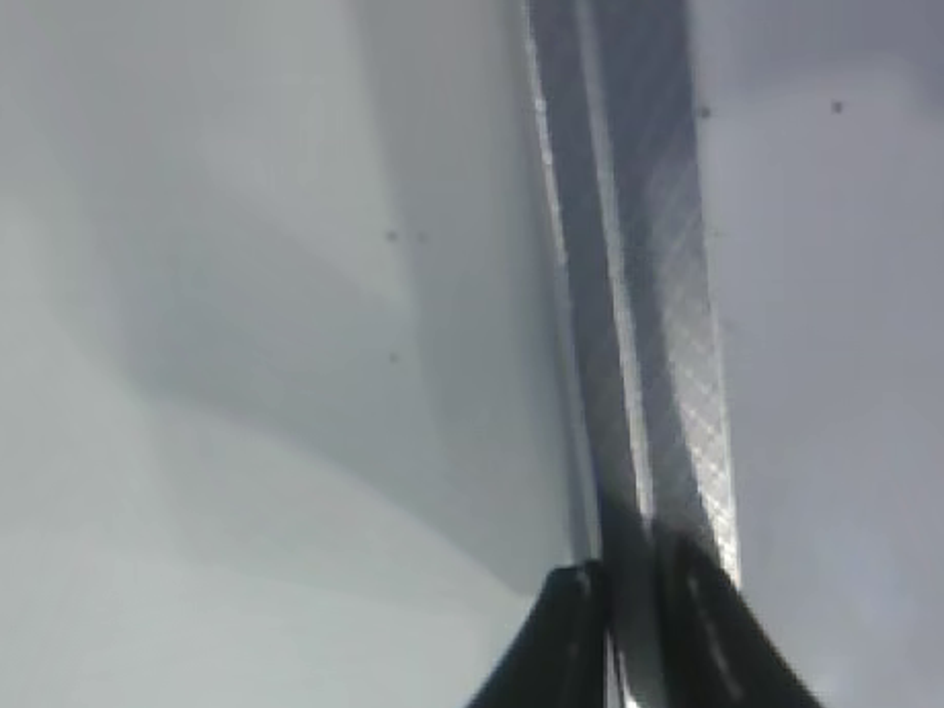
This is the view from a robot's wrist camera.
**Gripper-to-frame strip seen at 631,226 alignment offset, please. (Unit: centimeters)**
Left by 0.1 cm and up by 4.8 cm

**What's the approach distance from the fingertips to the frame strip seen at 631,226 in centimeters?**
0.9 cm

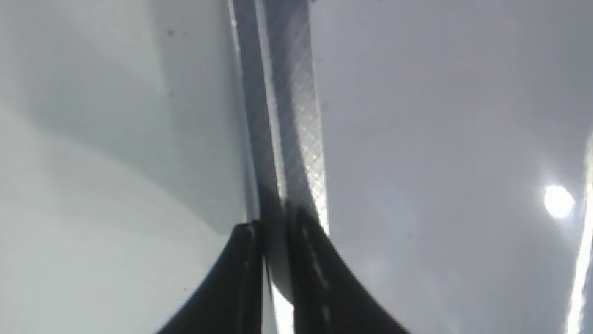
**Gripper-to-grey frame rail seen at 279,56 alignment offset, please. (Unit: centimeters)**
Right by 0.0 cm and up by 4.8 cm

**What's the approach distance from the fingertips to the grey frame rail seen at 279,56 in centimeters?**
1.2 cm

